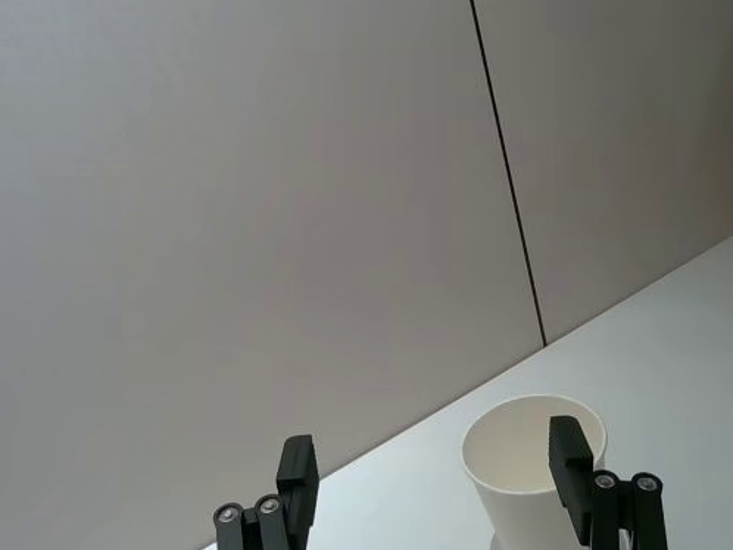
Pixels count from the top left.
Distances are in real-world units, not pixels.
Operator: How far is the point at 9,344 from the point at 94,434?
Robot: roughly 9 cm
Operator: How far is the point at 8,431 from the point at 471,313?
Robot: roughly 39 cm
Operator: How far is the point at 448,253 from the point at 483,494?
Robot: roughly 27 cm
Operator: Compute the depth difference, the point at 448,253 minus the point at 94,434.
Robot: The point at 448,253 is farther by 10 cm.
Operator: Say the depth of the point at 695,256.
Robot: Looks like 71 cm.
Operator: Guess how far the point at 9,344 is from the lens.
Robot: The point at 9,344 sits about 41 cm away.
